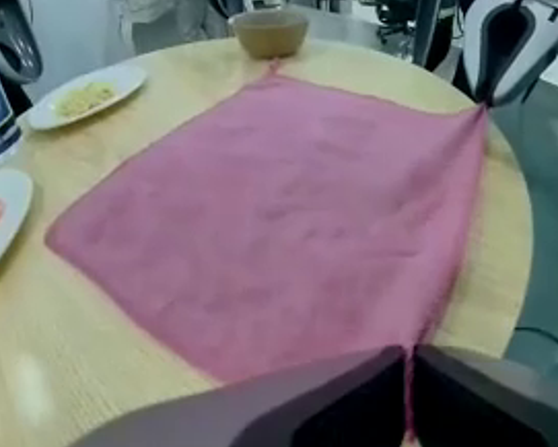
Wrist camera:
[request] More than 100 millimeters between the camera and the pink cloth at 291,217?
[reply] Yes
[request] is pixel 499,262 further away than 300 millimeters from cam
[reply] No
[request] What's the depth to pixel 173,235?
[reply] 205 millimeters
